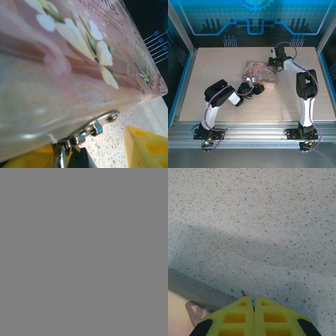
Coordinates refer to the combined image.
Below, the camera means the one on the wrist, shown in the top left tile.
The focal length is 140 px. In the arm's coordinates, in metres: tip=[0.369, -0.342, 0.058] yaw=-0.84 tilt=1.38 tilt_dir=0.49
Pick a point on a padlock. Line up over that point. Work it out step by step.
Padlock: pixel (61, 155)
Where the gripper would land: (58, 148)
Error right in the image ≈ -0.032 m, ignoring height (the point only appears right of the landing spot because of the viewpoint)
Error up in the image ≈ -0.024 m
Image right, in the arm's axes = (cos(yaw), sin(yaw)) = (cos(-0.84), sin(-0.84)) = (0.667, -0.745)
Image up, in the arm's axes = (-sin(yaw), cos(yaw)) = (0.745, 0.667)
Move = error right × image right + error up × image up = -0.032 × (0.667, -0.745) + (-0.024) × (0.745, 0.667) = (-0.039, 0.008) m
Goal = tip + move = (0.369, -0.342) + (-0.039, 0.008) = (0.330, -0.334) m
Length of the move = √((-0.039)² + 0.008²) = 0.040 m
Lined up to begin with (within 0.02 m)? 0.040 ≥ 0.02, so no
